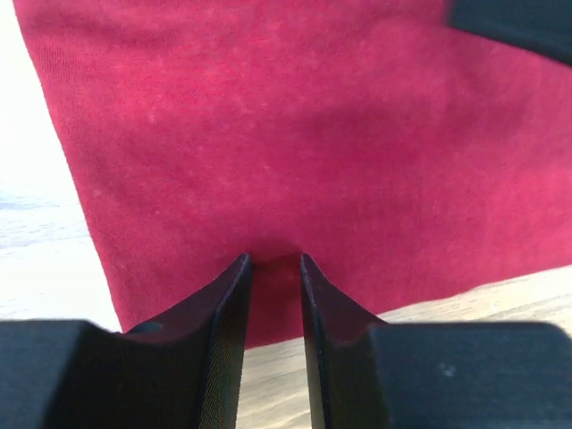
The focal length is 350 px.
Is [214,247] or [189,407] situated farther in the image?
[214,247]

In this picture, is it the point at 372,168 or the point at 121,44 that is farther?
the point at 372,168

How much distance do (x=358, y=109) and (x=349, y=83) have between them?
0.011 metres

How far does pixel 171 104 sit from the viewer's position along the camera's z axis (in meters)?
0.129

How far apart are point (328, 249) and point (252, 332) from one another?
0.049m

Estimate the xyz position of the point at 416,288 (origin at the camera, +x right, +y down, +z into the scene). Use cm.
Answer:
(6.0, 3.3, 16.4)

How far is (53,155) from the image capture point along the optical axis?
0.132 meters

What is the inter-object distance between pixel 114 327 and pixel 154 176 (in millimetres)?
69

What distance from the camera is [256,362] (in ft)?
0.540

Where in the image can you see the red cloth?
(313, 134)

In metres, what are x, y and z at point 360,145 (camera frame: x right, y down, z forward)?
(0.030, -0.031, 0.146)

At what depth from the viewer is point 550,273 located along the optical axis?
0.187 metres

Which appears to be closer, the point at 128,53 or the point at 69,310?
the point at 128,53

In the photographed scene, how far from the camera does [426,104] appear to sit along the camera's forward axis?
146 millimetres

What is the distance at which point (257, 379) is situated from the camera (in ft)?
0.547

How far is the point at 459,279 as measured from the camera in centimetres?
16.8

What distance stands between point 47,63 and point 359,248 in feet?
0.449

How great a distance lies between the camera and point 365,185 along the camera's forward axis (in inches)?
5.89
